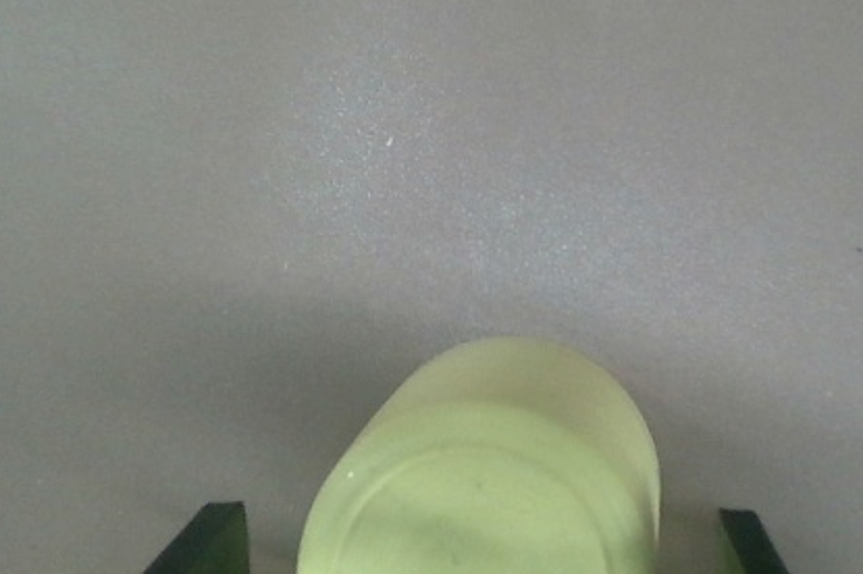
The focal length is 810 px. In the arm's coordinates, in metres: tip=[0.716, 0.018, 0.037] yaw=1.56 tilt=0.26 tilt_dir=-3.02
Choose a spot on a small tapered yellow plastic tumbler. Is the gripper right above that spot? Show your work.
Small tapered yellow plastic tumbler: pixel (479, 537)
Going straight down, the gripper lands at: (488, 531)
Error right in the image: about 0.003 m
Error up in the image: about 0.010 m
Image right, in the arm's axes = (cos(yaw), sin(yaw)) = (cos(1.56), sin(1.56)) = (0.011, 1.000)
Image up, in the arm's axes = (-sin(yaw), cos(yaw)) = (-1.000, 0.011)
Move = error right * image right + error up * image up = 0.003 * (0.011, 1.000) + 0.010 * (-1.000, 0.011) = (-0.010, 0.003) m
Goal = tip + move = (0.716, 0.018) + (-0.010, 0.003) = (0.706, 0.021) m
Length of the move = sqrt((-0.010)^2 + 0.003^2) = 0.010 m
Lined up (within 0.02 m)? 0.010 < 0.02, so yes
